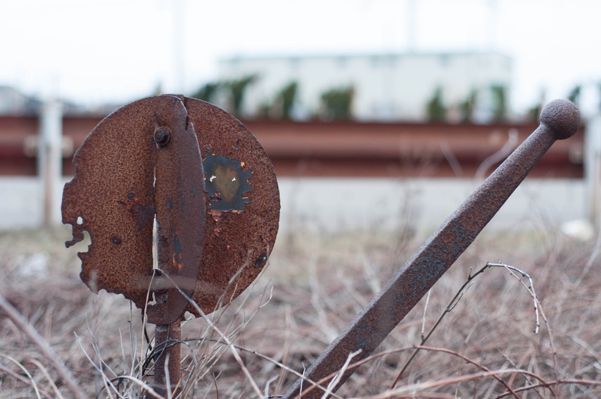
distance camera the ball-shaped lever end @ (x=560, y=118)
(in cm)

76.3 centimeters.

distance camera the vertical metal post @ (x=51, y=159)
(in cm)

440.0 centimeters.

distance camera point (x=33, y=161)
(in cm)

458.1 centimeters.

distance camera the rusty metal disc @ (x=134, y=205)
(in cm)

82.3 centimeters.

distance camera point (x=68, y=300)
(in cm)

184.0 centimeters.

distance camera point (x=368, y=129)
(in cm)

481.0 centimeters.

